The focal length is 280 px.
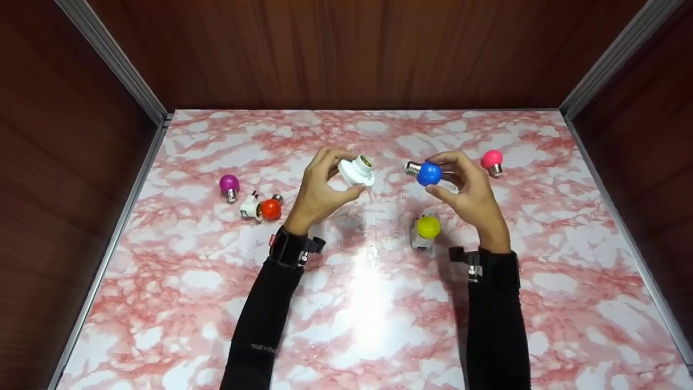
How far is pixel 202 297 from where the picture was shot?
0.571m

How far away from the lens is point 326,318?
0.547 m

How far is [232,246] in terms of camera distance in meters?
0.621

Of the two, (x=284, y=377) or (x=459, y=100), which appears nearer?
(x=284, y=377)

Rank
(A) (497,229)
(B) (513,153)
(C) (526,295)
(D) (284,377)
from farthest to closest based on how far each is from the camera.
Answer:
(B) (513,153) > (C) (526,295) > (D) (284,377) > (A) (497,229)

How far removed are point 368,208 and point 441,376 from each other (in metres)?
0.347

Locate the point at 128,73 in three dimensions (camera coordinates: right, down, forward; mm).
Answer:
(-529, -308, 710)

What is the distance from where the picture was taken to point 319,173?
18.30 inches

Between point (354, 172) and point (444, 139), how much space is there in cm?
38.7

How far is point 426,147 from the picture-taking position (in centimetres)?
74.7

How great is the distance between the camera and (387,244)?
2.021 ft

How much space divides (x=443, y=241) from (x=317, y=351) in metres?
0.336

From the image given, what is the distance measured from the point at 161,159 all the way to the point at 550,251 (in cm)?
94.5

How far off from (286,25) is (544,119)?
2.360 ft

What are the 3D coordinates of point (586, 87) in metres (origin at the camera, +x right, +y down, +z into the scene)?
(0.651, -0.291, 0.755)

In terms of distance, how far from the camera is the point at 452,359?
0.508 m

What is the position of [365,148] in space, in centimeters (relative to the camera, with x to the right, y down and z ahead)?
(6.5, -12.8, 74.9)

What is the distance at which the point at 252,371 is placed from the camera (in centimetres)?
43.2

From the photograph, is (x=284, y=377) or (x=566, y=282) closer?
(x=284, y=377)

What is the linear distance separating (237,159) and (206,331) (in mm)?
402

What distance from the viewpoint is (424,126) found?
0.784 meters

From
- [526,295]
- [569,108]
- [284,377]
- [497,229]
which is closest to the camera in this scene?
[497,229]

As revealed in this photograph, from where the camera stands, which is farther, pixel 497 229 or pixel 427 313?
pixel 427 313
